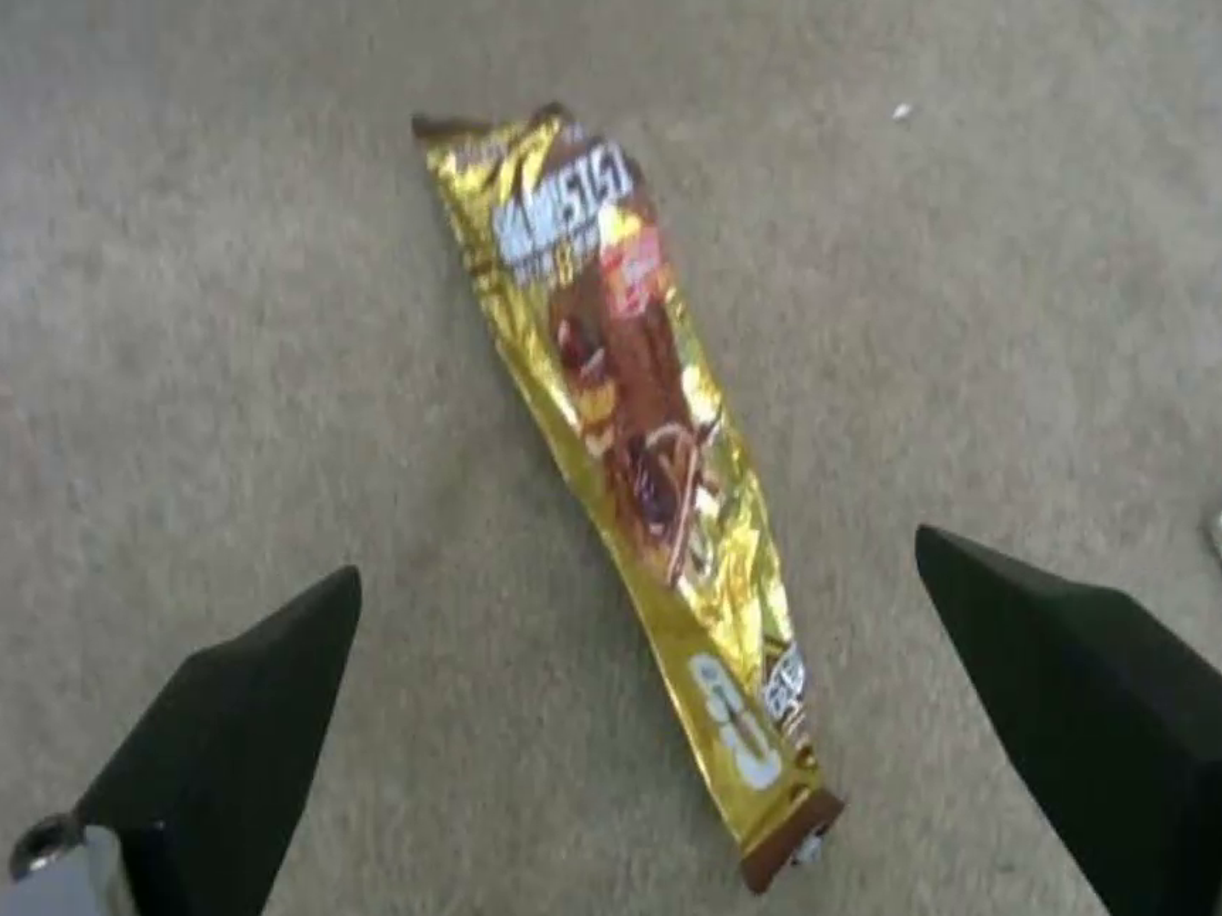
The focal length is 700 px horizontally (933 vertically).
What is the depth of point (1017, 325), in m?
0.297
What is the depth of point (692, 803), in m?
0.208
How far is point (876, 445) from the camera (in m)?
0.263
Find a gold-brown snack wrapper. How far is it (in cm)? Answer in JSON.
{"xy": [550, 207], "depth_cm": 24.6}
